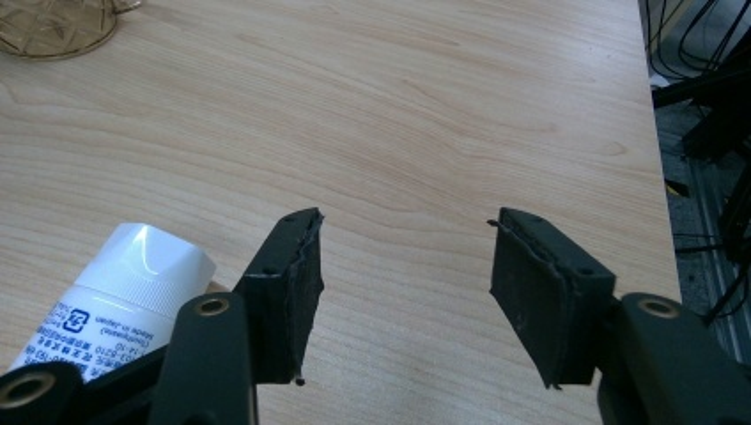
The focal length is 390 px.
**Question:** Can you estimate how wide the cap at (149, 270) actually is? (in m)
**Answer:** Approximately 0.025 meters.

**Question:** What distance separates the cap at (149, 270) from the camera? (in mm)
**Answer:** Approximately 122 millimeters.

